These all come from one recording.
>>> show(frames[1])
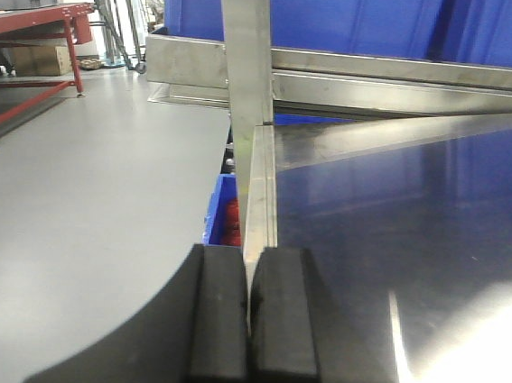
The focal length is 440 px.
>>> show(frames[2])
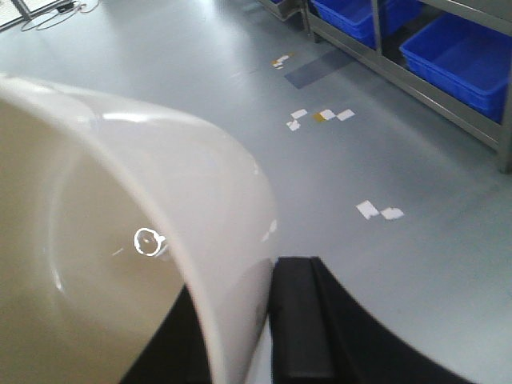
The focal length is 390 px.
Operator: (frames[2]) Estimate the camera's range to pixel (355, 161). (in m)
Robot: 1.46 metres
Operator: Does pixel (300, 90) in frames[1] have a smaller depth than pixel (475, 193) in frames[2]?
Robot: Yep
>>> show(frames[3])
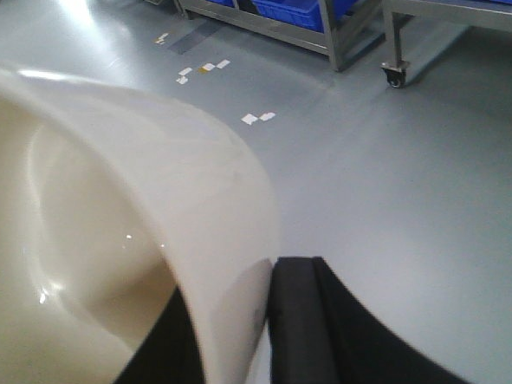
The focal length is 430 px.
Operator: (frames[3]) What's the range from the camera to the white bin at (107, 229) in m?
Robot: 0.18 metres
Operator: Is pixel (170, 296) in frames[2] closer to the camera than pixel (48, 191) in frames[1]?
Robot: Yep
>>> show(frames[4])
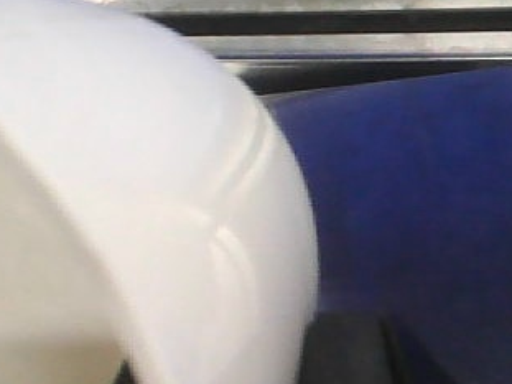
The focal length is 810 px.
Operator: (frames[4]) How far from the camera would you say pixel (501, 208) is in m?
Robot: 0.43 metres
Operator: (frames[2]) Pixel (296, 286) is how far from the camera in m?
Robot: 0.11 metres
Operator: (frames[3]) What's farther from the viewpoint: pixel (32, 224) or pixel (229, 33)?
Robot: Pixel (229, 33)
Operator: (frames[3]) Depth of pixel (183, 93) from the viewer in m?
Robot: 2.05 metres
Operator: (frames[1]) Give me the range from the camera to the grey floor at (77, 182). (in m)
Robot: 2.14 metres
